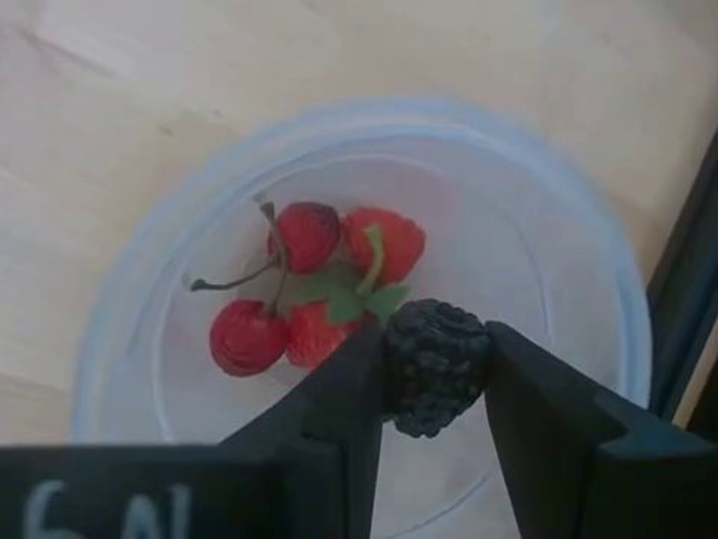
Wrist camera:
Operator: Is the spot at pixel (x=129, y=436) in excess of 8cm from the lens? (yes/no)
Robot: yes
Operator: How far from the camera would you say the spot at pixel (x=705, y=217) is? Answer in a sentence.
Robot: The range from the camera to the spot at pixel (x=705, y=217) is 18.4cm.
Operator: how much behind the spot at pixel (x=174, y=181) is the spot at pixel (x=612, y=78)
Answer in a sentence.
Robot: The spot at pixel (x=612, y=78) sits deeper in the scene than the spot at pixel (x=174, y=181), by 2.8cm.
